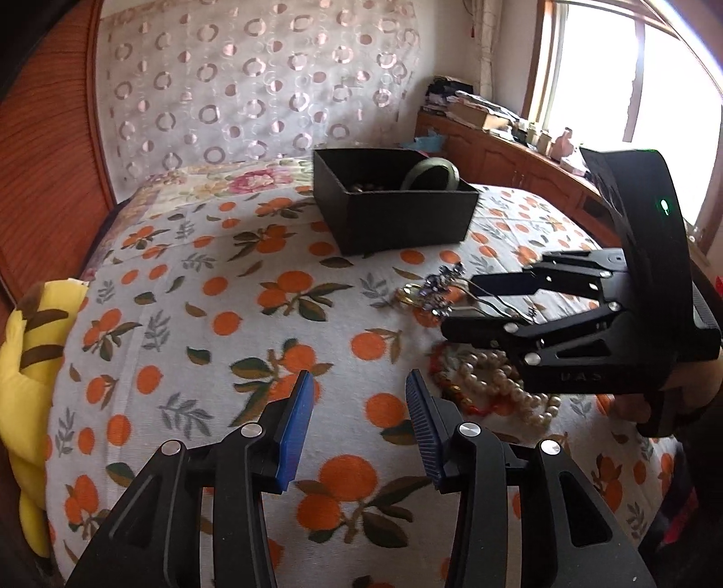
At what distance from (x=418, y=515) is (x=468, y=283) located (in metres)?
0.163

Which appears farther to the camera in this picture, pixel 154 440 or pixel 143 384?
pixel 143 384

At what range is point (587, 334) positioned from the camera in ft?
0.349

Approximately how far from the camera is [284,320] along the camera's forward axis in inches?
6.91

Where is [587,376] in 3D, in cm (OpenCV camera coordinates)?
(9.9, 3.0, 8.9)

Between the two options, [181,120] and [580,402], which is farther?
[181,120]

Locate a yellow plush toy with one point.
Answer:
[27,371]

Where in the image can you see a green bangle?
[429,175]

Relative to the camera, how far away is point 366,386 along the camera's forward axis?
0.149 m

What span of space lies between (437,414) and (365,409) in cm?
6.1

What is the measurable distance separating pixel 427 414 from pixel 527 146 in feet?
6.348

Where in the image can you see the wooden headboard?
(49, 149)

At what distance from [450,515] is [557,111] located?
2.266 meters

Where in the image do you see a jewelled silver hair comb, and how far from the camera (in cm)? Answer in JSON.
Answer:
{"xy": [440, 288], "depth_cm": 19.3}

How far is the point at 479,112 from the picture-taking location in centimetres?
133.3

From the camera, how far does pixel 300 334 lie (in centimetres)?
16.9

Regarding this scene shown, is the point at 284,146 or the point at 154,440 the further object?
the point at 284,146

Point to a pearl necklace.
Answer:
[506, 389]

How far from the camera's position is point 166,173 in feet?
3.245

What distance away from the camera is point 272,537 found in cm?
8.8

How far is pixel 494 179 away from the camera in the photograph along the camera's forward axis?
142.4cm

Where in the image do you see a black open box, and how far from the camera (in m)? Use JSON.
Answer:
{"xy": [397, 213], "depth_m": 0.208}

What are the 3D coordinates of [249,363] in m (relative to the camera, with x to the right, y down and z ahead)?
(-0.065, 0.033, 0.151)
